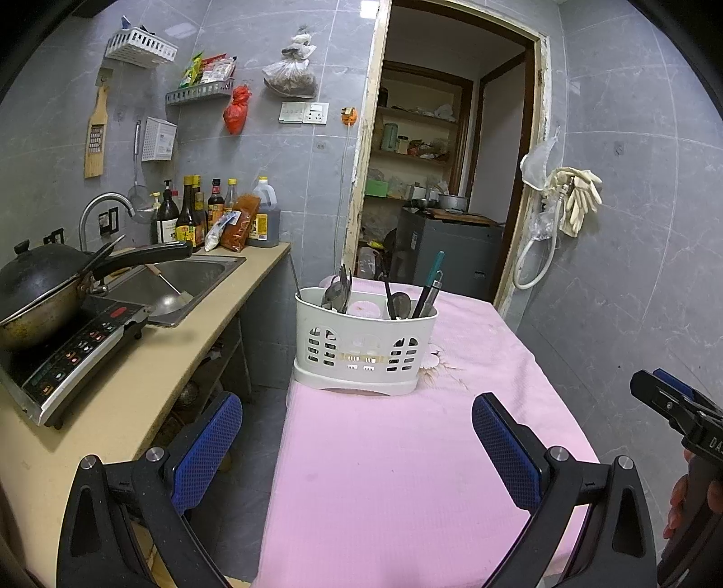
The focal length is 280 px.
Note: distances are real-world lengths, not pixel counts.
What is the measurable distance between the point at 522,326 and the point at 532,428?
94.2cm

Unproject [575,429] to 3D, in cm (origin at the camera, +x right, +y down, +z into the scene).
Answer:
(37.1, 19.3, 33.5)

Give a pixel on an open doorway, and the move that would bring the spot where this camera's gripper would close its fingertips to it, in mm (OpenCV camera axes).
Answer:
[433,181], offset (635, -1154, 1936)

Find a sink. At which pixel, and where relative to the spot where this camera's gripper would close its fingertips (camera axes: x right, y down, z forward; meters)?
(181, 280), offset (-0.561, -0.149, 0.629)

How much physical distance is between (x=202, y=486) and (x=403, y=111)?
2372 millimetres

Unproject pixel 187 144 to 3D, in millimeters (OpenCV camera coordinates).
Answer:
(-660, -666, 786)

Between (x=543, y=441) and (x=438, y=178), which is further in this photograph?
(x=438, y=178)

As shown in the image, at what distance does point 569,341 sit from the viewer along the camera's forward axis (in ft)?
2.652

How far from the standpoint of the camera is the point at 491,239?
137.6cm

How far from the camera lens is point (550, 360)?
2.966ft

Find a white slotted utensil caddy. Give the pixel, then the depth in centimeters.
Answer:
(363, 348), 34.8 centimeters

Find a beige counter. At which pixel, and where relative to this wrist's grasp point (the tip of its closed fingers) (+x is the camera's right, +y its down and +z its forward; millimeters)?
(149,376), offset (-308, 55, 193)

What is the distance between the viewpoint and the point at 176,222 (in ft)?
2.450

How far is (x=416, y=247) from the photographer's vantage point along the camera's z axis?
55.42 inches

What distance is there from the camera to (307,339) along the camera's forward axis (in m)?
0.355

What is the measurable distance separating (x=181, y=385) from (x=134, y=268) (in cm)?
60.7

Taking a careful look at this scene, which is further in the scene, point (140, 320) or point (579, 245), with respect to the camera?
point (579, 245)

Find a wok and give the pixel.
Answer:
(40, 293)

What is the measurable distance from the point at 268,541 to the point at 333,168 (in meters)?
1.009

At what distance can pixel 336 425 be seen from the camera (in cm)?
33.1

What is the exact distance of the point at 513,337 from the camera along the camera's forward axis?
1.958 feet

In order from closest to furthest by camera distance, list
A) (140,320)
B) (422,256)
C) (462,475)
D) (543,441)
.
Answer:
(462,475)
(543,441)
(140,320)
(422,256)

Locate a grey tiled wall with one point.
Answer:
(632, 271)
